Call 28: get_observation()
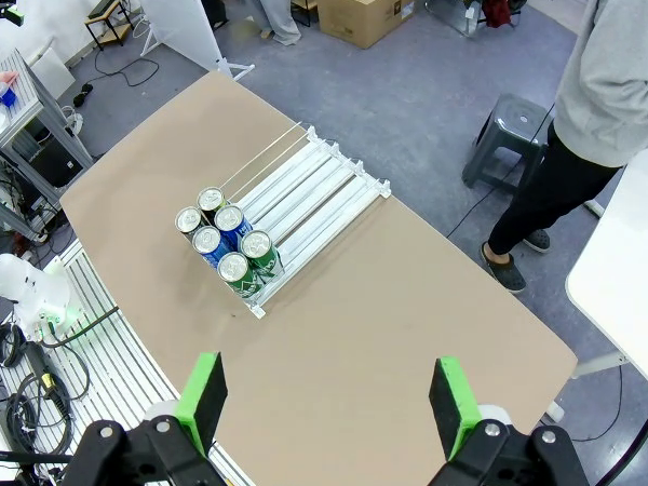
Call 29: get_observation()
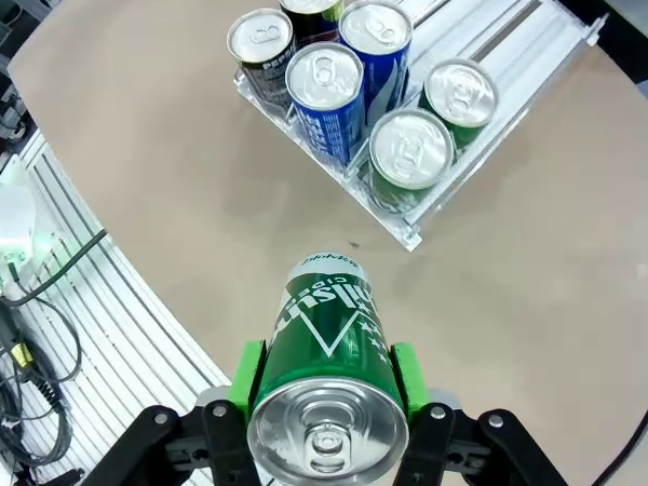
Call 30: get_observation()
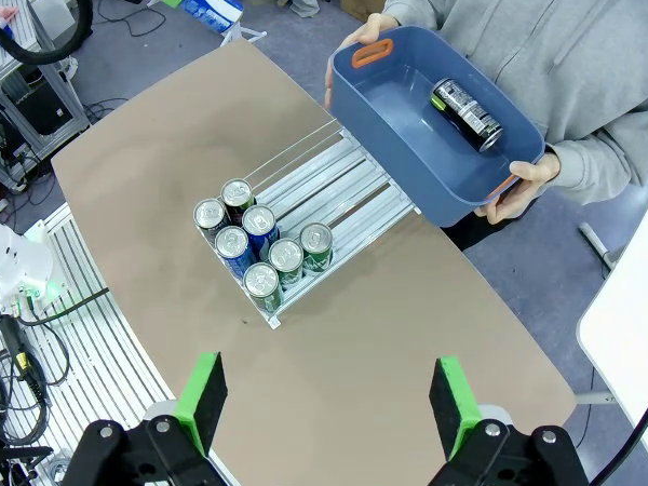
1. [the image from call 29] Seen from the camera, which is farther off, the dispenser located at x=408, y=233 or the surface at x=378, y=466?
the dispenser located at x=408, y=233
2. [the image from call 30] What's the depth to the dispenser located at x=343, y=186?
Around 772 mm.
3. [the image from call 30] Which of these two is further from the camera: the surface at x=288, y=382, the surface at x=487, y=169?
The surface at x=288, y=382 is further.
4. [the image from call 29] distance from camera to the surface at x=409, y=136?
Roughly 233 mm from the viewpoint.
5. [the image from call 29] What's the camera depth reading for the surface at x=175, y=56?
Somewhere near 413 mm.
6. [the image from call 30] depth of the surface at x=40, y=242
The camera is 836 mm from the surface at x=40, y=242.
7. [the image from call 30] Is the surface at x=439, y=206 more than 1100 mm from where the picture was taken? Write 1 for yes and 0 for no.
0
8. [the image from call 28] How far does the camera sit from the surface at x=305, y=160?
Somewhere near 865 mm.
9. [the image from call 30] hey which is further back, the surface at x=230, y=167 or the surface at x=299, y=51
Looks like the surface at x=299, y=51.
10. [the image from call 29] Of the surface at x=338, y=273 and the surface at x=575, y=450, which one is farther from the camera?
The more distant is the surface at x=575, y=450.
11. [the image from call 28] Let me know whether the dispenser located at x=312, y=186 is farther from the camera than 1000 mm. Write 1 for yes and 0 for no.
0
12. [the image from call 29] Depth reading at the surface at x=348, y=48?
Looks like 244 mm.
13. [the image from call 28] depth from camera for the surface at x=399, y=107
Depth: 2051 mm.
